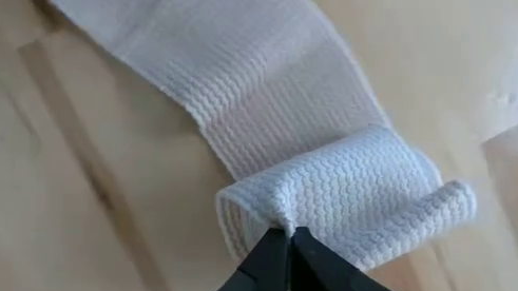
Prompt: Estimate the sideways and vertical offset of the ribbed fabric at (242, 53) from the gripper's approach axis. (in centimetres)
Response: You'd move 1.6 cm left and 5.7 cm up.

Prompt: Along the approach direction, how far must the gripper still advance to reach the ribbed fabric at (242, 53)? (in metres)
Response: 0.056 m or so.

